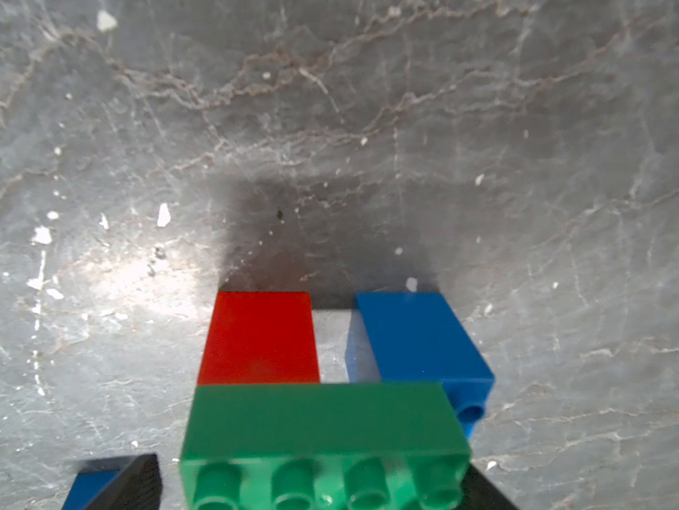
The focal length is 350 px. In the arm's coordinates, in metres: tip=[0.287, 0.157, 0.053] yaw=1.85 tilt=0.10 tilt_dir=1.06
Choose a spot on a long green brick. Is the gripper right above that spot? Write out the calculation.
Long green brick: at (327, 448)
Where the gripper would land: (309, 472)
Offset right in the image ≈ 0.003 m
Offset up in the image ≈ 0.024 m
Image right, in the arm's axes = (cos(yaw), sin(yaw)) = (cos(1.85), sin(1.85)) = (-0.276, 0.961)
Image up, in the arm's axes = (-sin(yaw), cos(yaw)) = (-0.961, -0.276)
Move = offset right × image right + offset up × image up = 0.003 × (-0.276, 0.961) + 0.024 × (-0.961, -0.276) = (-0.024, -0.004) m
Goal = tip + move = (0.287, 0.157) + (-0.024, -0.004) = (0.263, 0.153) m
Distance to move = √((-0.024)² + (-0.004)²) = 0.024 m
Lined up (within 0.02 m)? 0.024 ≥ 0.02, so no
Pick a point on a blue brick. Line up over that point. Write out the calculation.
Blue brick: at (420, 339)
Where the gripper would land: (309, 472)
Offset right in the image ≈ 0.035 m
Offset up in the image ≈ 0.022 m
Image right, in the arm's axes = (cos(yaw), sin(yaw)) = (cos(1.85), sin(1.85)) = (-0.276, 0.961)
Image up, in the arm's axes = (-sin(yaw), cos(yaw)) = (-0.961, -0.276)
Move = offset right × image right + offset up × image up = 0.035 × (-0.276, 0.961) + 0.022 × (-0.961, -0.276) = (-0.031, 0.028) m
Goal = tip + move = (0.287, 0.157) + (-0.031, 0.028) = (0.256, 0.185) m
Distance to move = √((-0.031)² + 0.028²) = 0.042 m
Lined up before the move (within 0.02 m)? 0.042 ≥ 0.02, so no
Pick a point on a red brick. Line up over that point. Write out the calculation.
Red brick: at (258, 339)
Where the gripper would land: (309, 472)
Offset right in the image ≈ -0.014 m
Offset up in the image ≈ 0.024 m
Image right, in the arm's axes = (cos(yaw), sin(yaw)) = (cos(1.85), sin(1.85)) = (-0.276, 0.961)
Image up, in the arm's axes = (-sin(yaw), cos(yaw)) = (-0.961, -0.276)
Move = offset right × image right + offset up × image up = -0.014 × (-0.276, 0.961) + 0.024 × (-0.961, -0.276) = (-0.019, -0.020) m
Goal = tip + move = (0.287, 0.157) + (-0.019, -0.020) = (0.268, 0.137) m
Distance to move = √((-0.019)² + (-0.020)²) = 0.028 m
Lined up before the move (within 0.02 m)? 0.028 ≥ 0.02, so no
